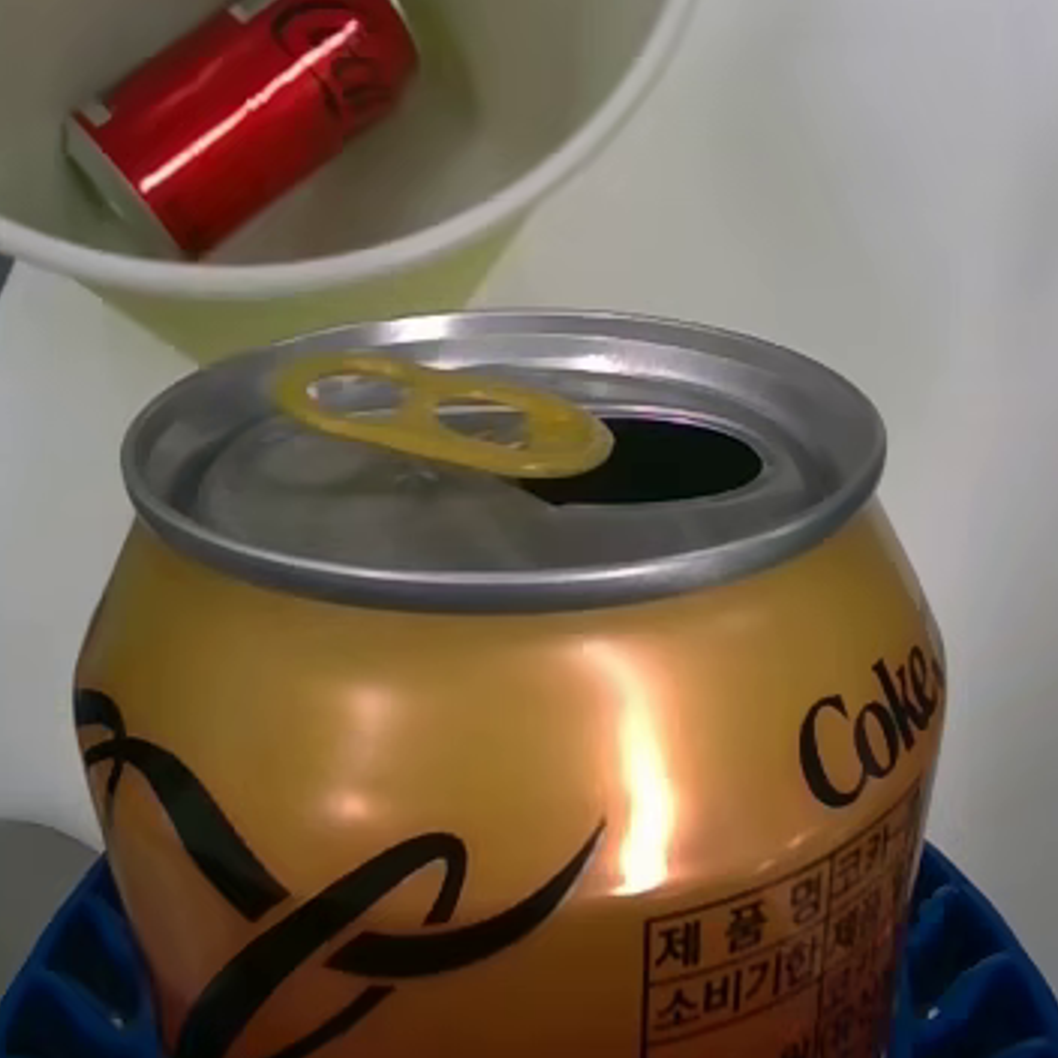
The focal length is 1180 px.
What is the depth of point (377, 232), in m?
0.473
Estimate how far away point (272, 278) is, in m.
0.231
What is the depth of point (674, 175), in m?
0.496
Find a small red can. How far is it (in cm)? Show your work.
Location: (247, 100)
Endpoints: (108, 206), (394, 1)
Apparent span = √((394 − 108)² + (206 − 1)²) = 352 px
True span ≈ 12.5 cm
Depth = focal length × true span / apparent span = 1180 × 12.5 / 352 = 41.9 cm
